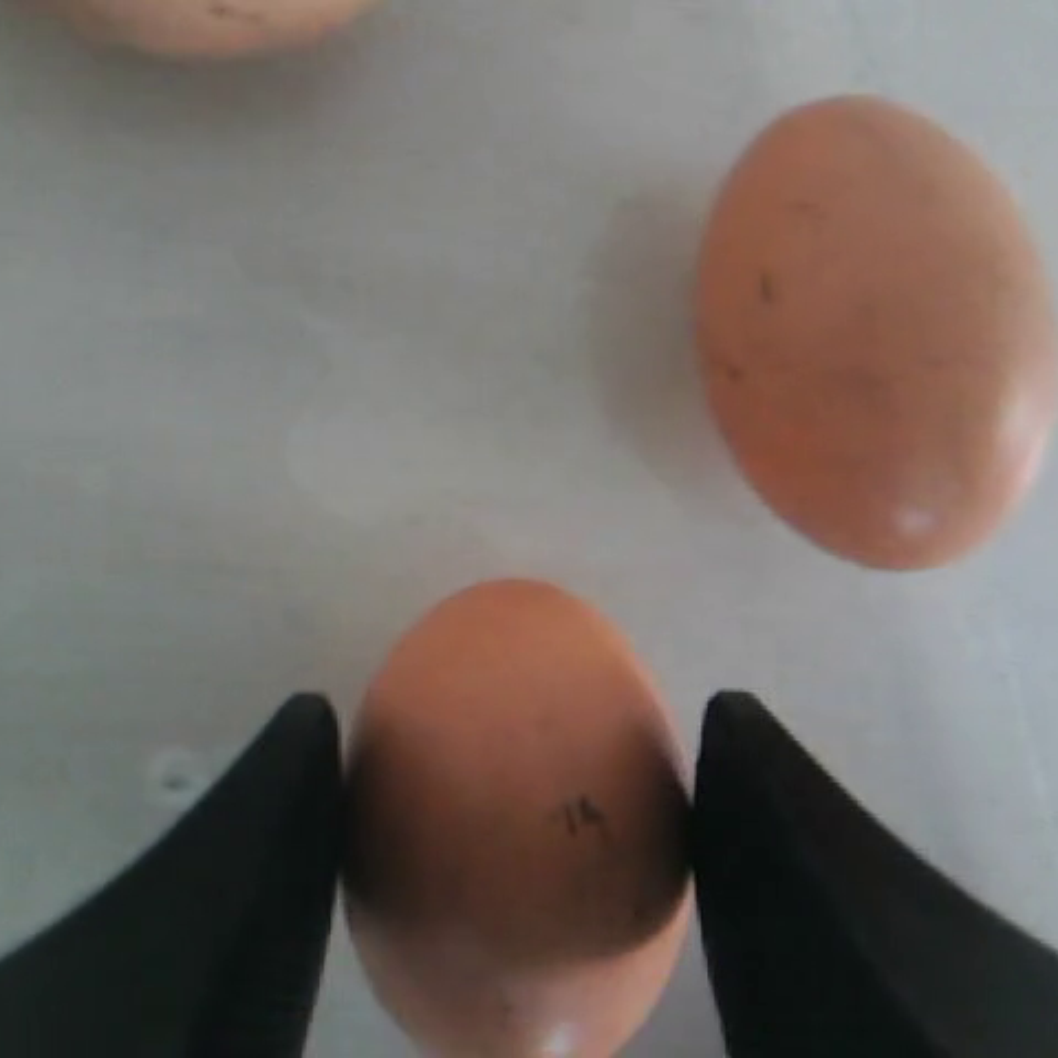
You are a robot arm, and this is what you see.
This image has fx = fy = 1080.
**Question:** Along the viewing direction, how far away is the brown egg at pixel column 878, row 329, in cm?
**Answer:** 11.8

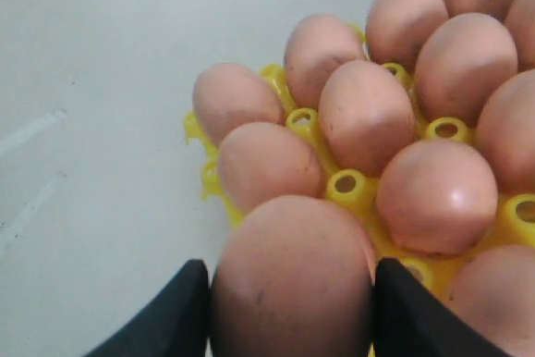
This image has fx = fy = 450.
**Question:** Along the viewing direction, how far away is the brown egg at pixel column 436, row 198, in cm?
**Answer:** 15.1

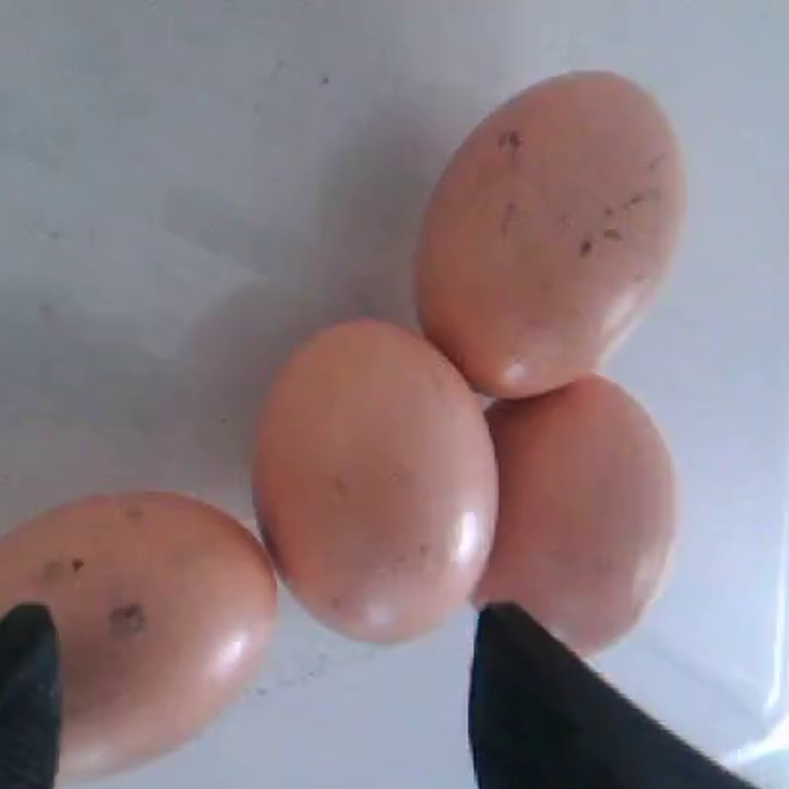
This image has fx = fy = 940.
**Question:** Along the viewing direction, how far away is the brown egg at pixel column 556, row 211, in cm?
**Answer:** 15.0

